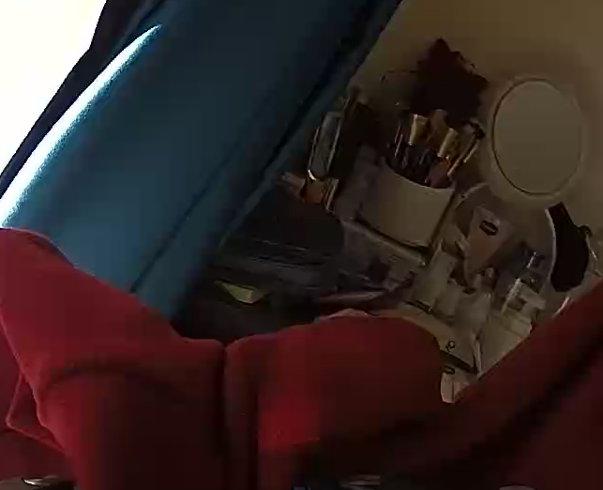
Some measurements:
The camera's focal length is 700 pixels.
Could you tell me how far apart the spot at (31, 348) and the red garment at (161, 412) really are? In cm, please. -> 2.6 cm
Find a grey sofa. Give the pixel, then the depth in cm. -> can't see any grey sofa
